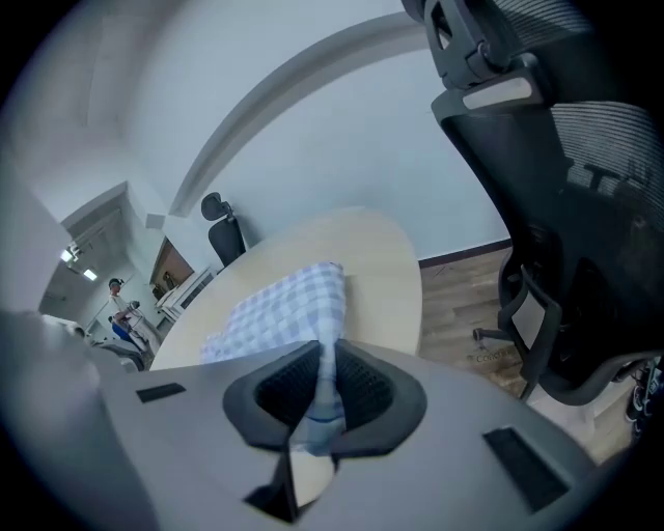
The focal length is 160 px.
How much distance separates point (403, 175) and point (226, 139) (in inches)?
46.98

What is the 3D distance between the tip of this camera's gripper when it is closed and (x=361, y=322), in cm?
7.9

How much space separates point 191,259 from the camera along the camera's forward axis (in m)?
1.59

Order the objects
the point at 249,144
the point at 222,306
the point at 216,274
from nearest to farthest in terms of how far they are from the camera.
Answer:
1. the point at 222,306
2. the point at 249,144
3. the point at 216,274

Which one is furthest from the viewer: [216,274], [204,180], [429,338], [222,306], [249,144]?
[216,274]

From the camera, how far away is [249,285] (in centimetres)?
39.5

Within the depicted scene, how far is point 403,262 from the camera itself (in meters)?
0.21

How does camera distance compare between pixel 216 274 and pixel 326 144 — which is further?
pixel 216 274

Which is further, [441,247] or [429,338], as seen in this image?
[441,247]

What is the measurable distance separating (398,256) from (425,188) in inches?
32.16

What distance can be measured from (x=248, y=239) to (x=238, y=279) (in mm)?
976

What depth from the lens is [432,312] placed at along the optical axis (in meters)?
0.82

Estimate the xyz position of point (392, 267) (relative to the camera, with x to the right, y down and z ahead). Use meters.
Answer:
(0.093, 0.006, 0.219)

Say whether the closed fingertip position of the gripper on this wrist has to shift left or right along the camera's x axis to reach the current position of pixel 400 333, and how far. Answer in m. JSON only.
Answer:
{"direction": "right", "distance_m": 0.078}

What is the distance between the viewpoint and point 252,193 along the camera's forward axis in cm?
105.2

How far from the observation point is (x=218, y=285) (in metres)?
0.60

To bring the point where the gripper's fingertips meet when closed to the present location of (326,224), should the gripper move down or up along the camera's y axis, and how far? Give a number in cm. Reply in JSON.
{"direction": "up", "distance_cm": 18.4}

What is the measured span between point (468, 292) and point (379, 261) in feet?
3.15

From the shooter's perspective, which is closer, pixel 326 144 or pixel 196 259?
pixel 326 144

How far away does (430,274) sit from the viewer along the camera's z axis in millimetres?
1022

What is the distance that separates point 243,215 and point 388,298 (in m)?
1.36

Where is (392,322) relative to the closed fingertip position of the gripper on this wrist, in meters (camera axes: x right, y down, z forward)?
(0.074, 0.010, 0.047)

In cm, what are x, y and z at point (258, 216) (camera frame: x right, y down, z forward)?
(-55.9, -37.3, 116.7)

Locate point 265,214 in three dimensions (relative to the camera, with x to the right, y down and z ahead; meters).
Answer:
(-0.496, -0.379, 1.144)

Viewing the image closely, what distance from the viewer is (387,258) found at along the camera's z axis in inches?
9.38

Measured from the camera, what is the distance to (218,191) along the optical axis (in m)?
1.10

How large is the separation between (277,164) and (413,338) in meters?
1.11
